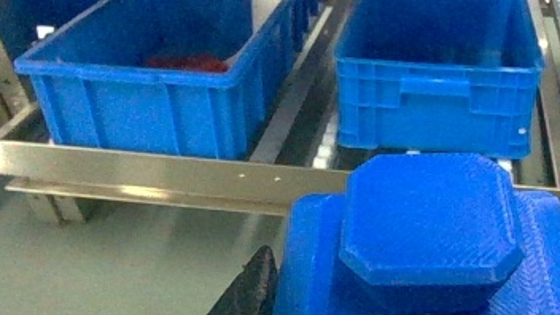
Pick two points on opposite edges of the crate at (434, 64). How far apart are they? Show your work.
Actual size: about 31.2 cm
Edge pixels: (335, 60), (541, 69)
Size in the image = sqrt((541 - 335)^2 + (69 - 60)^2) = 206 px
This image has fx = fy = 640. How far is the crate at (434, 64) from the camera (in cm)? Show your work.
Distance from the camera = focal length * actual size / size in the image = 640 * 31.2 / 206 = 96.9 cm
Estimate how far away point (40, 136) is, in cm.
113.3
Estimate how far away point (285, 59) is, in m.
1.270
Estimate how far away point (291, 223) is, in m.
0.092
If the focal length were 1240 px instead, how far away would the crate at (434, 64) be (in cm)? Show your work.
Distance from the camera = focal length * actual size / size in the image = 1240 * 31.2 / 206 = 187.8 cm
